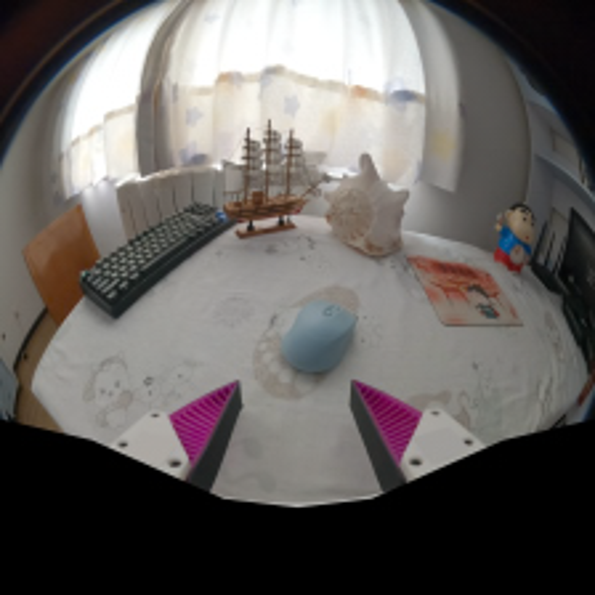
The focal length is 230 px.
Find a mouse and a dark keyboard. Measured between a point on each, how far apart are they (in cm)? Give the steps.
Mouse: at (320, 333), depth ≈ 22.2 cm
Dark keyboard: at (115, 282), depth ≈ 25.5 cm
Difference across the image ≈ 28.8 cm
Depth difference = 25.5 − 22.2 = 3.3 cm
Total distance = √(difference across the image² + depth difference²) = √(28.8² + 3.3²) = 29.0 cm
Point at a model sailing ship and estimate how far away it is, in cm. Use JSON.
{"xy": [261, 189], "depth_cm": 40.8}
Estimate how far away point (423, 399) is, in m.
0.202
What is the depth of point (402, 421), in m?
0.091
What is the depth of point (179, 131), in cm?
54.5
